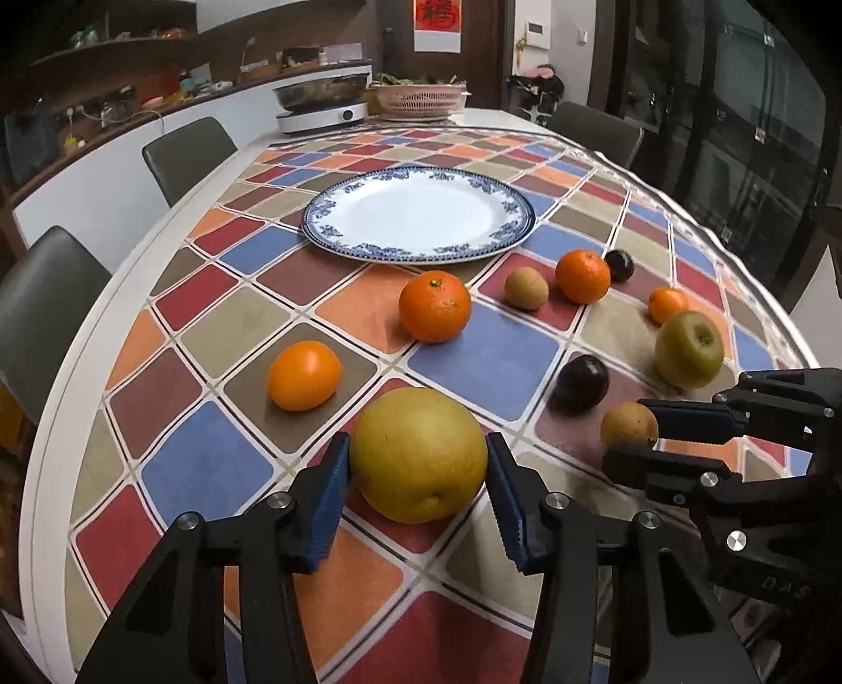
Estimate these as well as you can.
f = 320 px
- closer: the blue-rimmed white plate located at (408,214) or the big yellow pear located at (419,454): the big yellow pear
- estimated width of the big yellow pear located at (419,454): 46 millimeters
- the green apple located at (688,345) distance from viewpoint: 133 millimeters
